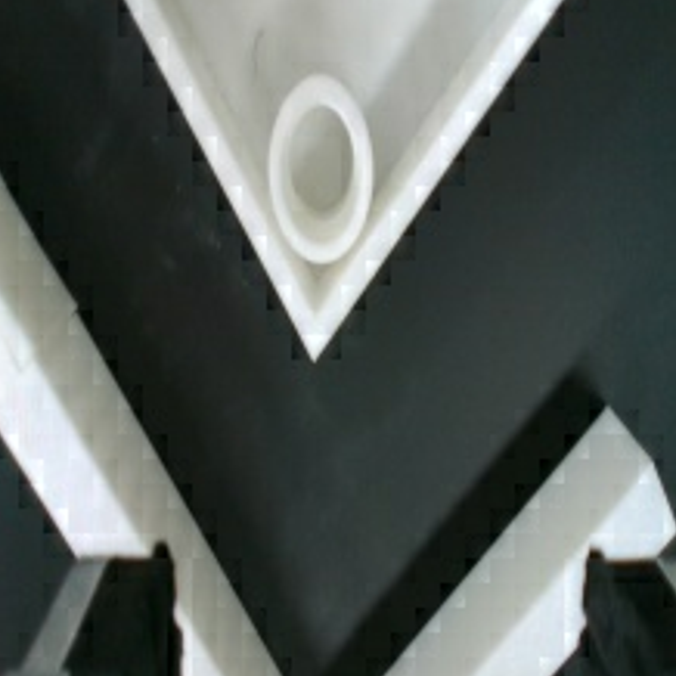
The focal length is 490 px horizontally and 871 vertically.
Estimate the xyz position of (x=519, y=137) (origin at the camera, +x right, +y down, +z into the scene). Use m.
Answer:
(0.067, -0.042, 0.181)

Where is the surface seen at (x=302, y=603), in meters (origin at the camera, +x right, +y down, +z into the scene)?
(-0.015, 0.064, 0.211)

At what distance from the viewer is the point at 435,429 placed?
0.655 feet

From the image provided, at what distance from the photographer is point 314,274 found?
0.573 ft

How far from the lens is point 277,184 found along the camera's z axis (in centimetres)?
15.7

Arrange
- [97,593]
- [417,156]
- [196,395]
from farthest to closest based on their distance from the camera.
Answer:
[196,395], [417,156], [97,593]

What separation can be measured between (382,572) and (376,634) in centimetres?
1.7

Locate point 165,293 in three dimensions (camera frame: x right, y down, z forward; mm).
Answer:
(-65, -10, 187)

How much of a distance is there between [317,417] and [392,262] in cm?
4.6

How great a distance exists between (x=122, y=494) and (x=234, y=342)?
4.9 cm

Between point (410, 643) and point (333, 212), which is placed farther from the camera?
point (410, 643)

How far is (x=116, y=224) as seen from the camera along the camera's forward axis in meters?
0.182

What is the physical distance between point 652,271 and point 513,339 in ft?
0.184

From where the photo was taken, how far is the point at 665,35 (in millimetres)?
176

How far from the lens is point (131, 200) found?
181mm

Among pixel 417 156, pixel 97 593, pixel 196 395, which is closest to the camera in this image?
pixel 97 593

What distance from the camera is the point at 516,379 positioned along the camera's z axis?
7.74 inches

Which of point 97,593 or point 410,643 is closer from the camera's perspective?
point 97,593

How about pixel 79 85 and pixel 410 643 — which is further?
pixel 410 643

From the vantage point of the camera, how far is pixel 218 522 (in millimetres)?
203

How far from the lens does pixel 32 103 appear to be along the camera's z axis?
17.4 cm

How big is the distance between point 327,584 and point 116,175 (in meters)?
0.123

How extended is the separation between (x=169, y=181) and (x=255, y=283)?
0.122ft
